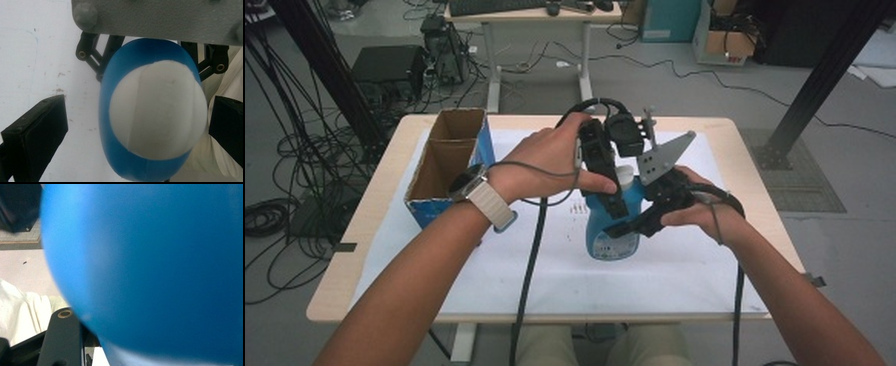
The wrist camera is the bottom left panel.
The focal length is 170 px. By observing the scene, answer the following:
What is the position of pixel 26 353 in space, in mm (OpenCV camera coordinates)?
(-41, 34, 76)

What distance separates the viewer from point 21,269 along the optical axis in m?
1.46

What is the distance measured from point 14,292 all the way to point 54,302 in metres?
0.09

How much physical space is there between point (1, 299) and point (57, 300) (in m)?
0.12

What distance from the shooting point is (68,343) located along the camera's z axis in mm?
68

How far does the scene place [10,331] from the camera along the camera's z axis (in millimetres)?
340

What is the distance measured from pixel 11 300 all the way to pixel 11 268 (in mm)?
1315

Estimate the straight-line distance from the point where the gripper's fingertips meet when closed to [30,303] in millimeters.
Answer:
410

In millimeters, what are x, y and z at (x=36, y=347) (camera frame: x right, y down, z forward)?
(-39, 33, 79)

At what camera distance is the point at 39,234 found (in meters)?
1.74

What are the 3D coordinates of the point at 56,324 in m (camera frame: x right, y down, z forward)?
(-0.030, 0.023, 0.079)

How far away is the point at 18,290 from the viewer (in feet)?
1.41

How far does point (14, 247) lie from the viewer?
1.66 metres

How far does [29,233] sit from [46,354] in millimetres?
1981

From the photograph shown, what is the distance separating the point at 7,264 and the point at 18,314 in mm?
1387

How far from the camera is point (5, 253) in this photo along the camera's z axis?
5.316 ft

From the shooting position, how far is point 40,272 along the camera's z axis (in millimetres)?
1415

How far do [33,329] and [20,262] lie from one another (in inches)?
53.38

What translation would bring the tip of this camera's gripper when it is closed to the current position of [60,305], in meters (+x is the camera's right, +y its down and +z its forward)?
(-0.172, 0.071, 0.328)

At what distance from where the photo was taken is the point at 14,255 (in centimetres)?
158.4
